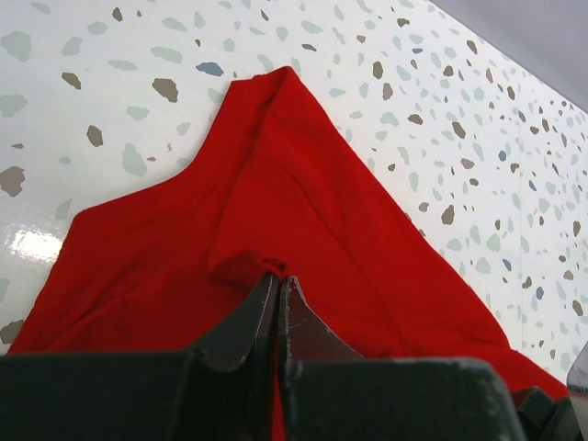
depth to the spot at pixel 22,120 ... 20.3 cm
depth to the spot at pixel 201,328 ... 21.2 cm
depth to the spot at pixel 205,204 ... 23.5 cm
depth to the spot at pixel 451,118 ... 37.9 cm
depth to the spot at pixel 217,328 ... 8.9 cm
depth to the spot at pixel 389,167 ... 32.3 cm
